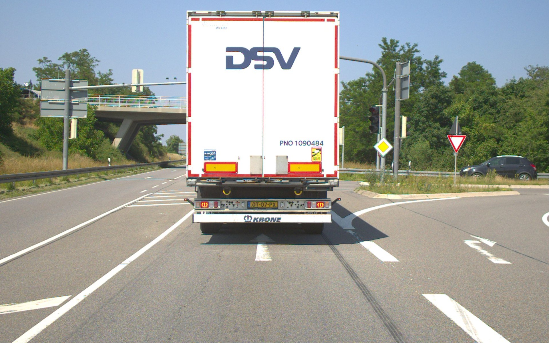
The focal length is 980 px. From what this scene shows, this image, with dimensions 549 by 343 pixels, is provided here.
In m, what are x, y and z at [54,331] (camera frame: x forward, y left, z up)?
(8.14, 1.82, -1.35)

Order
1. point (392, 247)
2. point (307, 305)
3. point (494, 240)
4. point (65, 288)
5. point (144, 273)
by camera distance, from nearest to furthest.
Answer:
1. point (307, 305)
2. point (65, 288)
3. point (144, 273)
4. point (392, 247)
5. point (494, 240)

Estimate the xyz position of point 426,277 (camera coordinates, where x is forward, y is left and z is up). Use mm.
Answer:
(12102, -1896, -1343)

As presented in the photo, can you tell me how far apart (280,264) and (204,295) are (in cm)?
324

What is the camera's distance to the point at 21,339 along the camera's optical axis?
7711 millimetres

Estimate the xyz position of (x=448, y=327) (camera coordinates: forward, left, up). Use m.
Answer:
(8.61, -1.55, -1.39)

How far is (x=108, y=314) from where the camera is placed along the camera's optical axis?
9.08m

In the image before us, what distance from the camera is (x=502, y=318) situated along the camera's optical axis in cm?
904

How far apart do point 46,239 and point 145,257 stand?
339 cm

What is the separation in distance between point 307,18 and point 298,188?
4552mm

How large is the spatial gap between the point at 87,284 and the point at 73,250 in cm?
397

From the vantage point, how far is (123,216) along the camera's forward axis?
2277 cm

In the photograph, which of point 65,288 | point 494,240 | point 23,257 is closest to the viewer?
point 65,288

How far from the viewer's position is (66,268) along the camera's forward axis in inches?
498

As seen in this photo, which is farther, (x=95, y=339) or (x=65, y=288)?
(x=65, y=288)

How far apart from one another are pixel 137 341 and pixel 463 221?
1623 cm

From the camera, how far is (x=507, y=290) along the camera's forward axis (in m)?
11.0

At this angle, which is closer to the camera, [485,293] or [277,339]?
[277,339]

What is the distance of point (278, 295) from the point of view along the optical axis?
34.2 feet

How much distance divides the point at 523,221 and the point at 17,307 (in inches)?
658

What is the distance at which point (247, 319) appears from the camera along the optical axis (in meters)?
8.88

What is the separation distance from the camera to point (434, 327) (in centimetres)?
866

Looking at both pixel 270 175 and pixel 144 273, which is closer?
pixel 144 273
